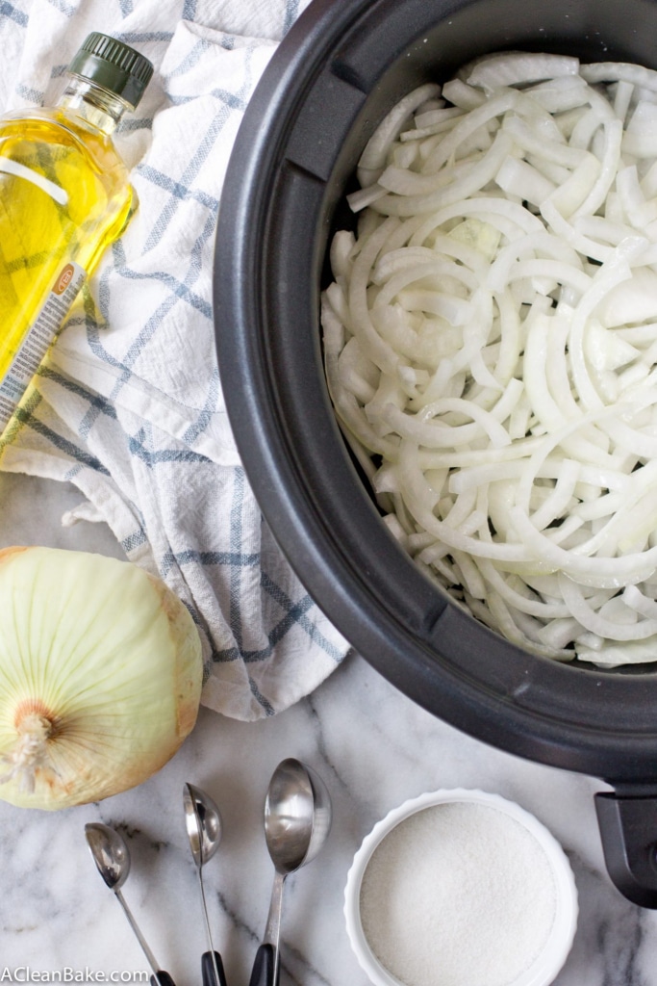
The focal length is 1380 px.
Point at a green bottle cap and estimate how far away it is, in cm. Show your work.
Position in the image: (113, 67)
Endpoints: (80, 48), (146, 86)
Size in the image = √((146 − 80)² + (86 − 48)²) = 76 px
Real size ≈ 3.2 cm
Depth = focal length × real size ÷ size in the image = 1380 × 3.2 ÷ 76 = 58.1 cm
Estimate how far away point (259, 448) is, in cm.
50.9
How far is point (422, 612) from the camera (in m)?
0.52
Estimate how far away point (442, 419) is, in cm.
57.0
